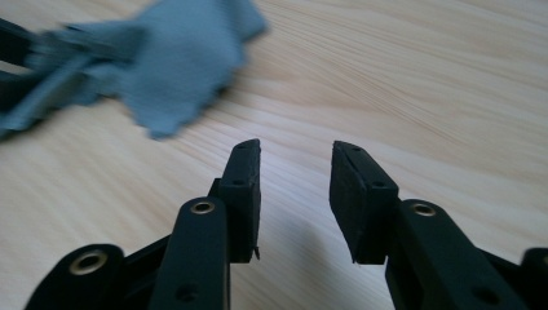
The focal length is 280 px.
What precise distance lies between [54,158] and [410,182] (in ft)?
0.60

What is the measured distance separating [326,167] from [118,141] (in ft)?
0.37

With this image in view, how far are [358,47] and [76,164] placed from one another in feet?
0.62

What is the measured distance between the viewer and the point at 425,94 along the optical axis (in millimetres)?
172

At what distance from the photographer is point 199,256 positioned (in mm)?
54

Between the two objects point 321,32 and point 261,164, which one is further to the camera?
point 321,32

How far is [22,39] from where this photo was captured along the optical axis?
0.15m

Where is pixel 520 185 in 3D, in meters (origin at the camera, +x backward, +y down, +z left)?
(-0.138, 0.015, -0.122)

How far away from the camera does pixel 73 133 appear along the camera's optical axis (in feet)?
0.51

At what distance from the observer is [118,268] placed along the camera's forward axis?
2.12 inches

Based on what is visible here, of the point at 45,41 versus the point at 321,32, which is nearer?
the point at 45,41

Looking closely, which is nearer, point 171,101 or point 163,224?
point 163,224

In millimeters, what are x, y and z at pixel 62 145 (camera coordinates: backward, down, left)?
(-152, -5, 115)

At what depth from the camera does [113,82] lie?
0.17m

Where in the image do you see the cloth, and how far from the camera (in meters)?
(175,71), 0.160 meters

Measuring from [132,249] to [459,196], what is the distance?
0.500 feet

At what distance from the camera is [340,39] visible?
20.2 cm

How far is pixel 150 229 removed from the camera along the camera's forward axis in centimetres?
12.6
